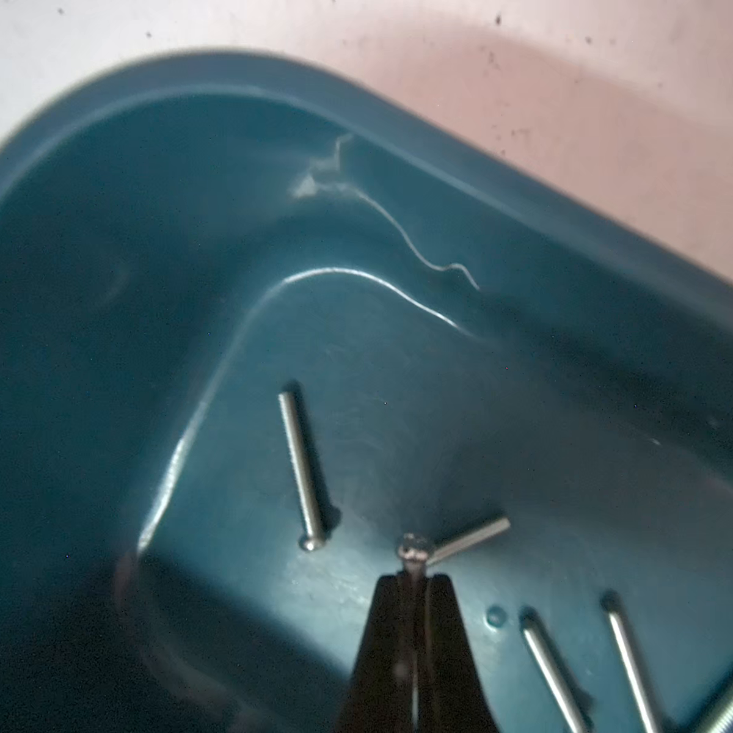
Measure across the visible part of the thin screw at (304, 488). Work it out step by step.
Real size ~ 4.5 cm
Edges: (291, 392), (314, 550)
Size in the image = sqrt((314 - 291)**2 + (550 - 392)**2) = 160 px
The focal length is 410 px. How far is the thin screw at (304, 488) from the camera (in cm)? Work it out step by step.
Distance = focal length * real size / size in the image = 410 * 4.5 / 160 = 11.5 cm
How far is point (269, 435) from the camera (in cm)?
12.5
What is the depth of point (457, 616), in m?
0.080
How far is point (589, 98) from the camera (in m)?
0.114
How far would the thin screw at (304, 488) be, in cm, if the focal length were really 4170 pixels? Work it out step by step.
Distance = focal length * real size / size in the image = 4170 * 4.5 / 160 = 117.3 cm
